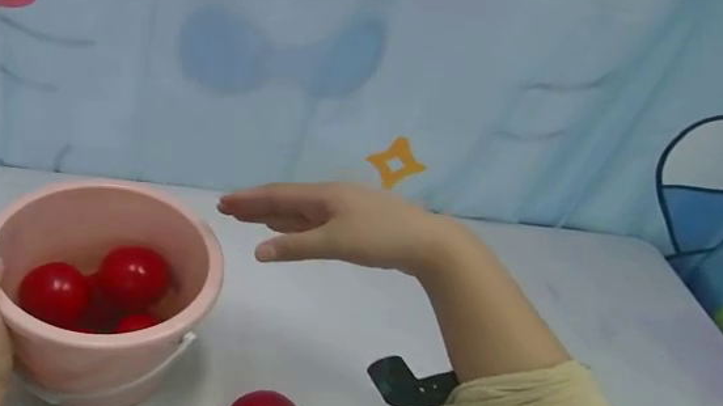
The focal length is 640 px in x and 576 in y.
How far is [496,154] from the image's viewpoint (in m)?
0.830

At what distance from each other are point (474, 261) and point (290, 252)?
11.5cm

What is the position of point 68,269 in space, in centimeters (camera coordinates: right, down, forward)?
(-25.9, 7.0, 54.8)

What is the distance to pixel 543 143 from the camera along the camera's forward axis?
828 millimetres

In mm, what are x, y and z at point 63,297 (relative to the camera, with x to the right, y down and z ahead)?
(-258, 98, 536)

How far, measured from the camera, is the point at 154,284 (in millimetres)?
549

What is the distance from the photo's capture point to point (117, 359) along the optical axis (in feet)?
1.510

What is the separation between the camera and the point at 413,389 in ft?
1.588

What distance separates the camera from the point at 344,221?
47.3 centimetres

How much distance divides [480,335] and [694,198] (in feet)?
1.985

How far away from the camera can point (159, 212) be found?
590mm

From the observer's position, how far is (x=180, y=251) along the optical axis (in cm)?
60.3

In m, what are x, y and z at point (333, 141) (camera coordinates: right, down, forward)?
(-0.032, -0.080, 0.800)

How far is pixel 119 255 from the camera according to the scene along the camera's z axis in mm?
549
